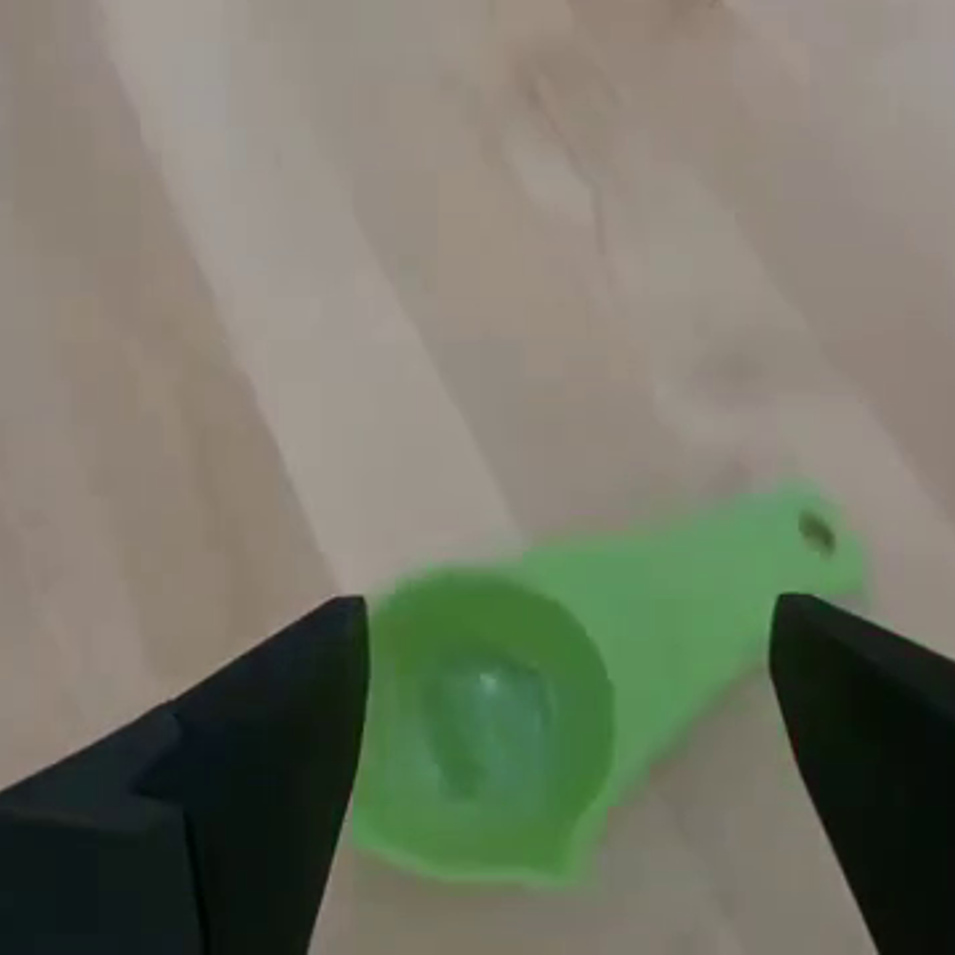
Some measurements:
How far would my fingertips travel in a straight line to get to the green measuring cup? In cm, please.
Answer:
5.7
